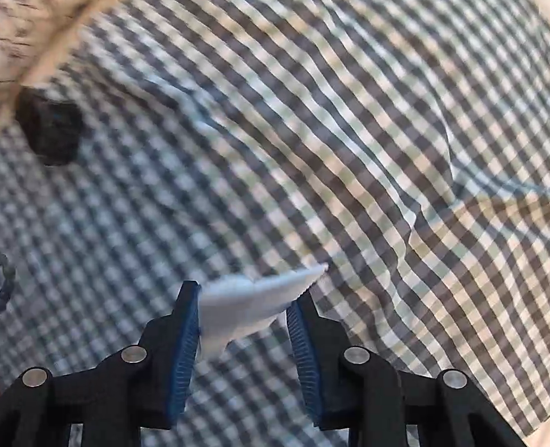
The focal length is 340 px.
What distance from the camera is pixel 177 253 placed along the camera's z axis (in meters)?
0.250

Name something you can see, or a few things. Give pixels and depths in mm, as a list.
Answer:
- white folded tissue (245, 302): 131 mm

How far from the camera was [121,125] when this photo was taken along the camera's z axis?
252 millimetres

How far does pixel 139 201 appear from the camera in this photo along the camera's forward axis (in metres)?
0.252

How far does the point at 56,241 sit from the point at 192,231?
0.140m

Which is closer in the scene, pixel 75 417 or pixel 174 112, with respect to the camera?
pixel 75 417

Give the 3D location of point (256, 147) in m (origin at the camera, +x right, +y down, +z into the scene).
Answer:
(-0.013, -0.055, 0.239)

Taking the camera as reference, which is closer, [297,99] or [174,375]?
[174,375]

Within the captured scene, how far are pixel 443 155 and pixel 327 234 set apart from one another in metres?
0.107

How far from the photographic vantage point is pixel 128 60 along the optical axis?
0.812 ft

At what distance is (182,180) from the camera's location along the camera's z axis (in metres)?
0.247

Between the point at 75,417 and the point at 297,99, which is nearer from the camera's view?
the point at 75,417

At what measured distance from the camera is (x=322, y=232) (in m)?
0.236

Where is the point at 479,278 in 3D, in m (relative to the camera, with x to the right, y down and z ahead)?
(0.157, 0.043, 0.220)

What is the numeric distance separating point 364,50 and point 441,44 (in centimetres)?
6.9

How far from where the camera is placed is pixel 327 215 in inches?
9.27

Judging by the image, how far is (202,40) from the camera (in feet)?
0.792

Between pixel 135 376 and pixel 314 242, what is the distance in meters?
0.180
